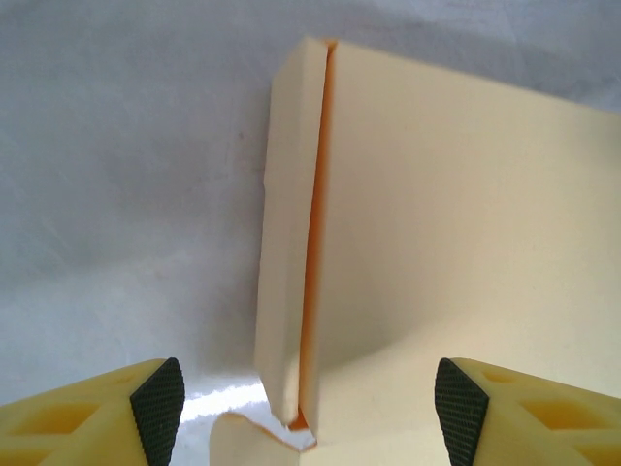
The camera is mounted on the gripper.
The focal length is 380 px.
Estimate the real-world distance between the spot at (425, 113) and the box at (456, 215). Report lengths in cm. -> Approximately 3.1 cm.
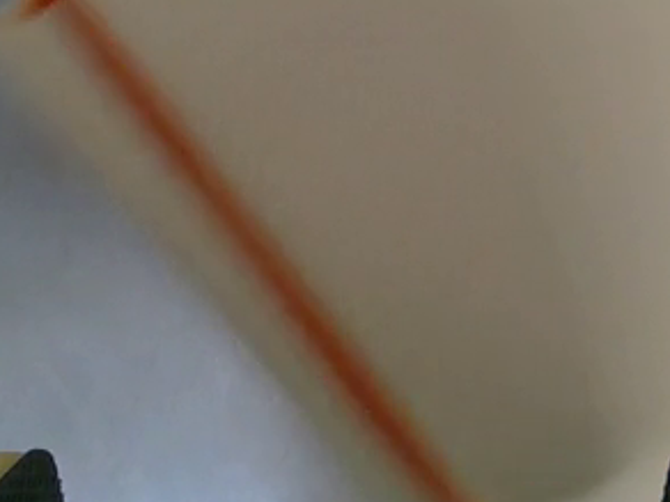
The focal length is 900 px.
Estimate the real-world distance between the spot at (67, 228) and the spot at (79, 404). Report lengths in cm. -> Approximately 2.5 cm.
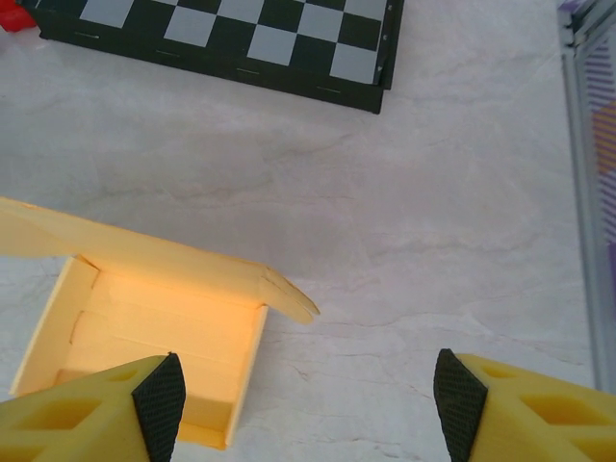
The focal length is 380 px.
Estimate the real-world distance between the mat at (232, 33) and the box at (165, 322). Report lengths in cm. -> Approximately 27.3 cm.
